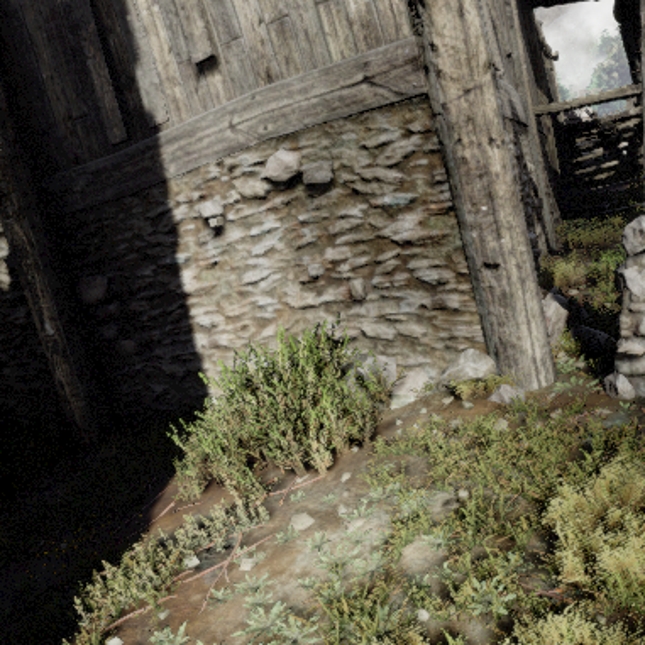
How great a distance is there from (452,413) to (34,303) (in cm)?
471

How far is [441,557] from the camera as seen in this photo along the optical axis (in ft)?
8.88

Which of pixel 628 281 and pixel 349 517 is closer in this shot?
pixel 349 517

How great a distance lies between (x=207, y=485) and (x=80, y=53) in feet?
14.5

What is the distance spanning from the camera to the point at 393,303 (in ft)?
15.6

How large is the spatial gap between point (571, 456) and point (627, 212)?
829 centimetres

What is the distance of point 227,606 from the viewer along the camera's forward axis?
2.84m

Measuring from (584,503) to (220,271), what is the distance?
406cm

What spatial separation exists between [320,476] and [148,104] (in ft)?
12.8

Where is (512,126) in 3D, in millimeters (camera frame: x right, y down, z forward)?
(2265, -2304, 6302)

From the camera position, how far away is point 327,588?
2.67 metres

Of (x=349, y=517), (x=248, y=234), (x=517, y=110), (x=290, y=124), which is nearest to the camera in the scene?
(x=349, y=517)

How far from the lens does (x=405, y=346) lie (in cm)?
476

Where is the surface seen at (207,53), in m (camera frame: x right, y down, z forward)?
(-0.94, -2.30, 5.01)

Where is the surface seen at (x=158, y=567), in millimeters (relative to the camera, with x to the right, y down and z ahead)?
(-920, 1418, 3182)

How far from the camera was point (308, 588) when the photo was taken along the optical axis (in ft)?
9.14

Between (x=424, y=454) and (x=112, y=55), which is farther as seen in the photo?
(x=112, y=55)

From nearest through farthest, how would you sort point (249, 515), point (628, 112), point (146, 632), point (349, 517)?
point (146, 632) < point (349, 517) < point (249, 515) < point (628, 112)

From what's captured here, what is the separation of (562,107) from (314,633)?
8.61 meters

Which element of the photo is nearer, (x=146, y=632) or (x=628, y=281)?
(x=146, y=632)

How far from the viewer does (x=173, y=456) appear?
492 cm

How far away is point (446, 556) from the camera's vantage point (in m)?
2.71

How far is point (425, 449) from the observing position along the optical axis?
12.4 feet
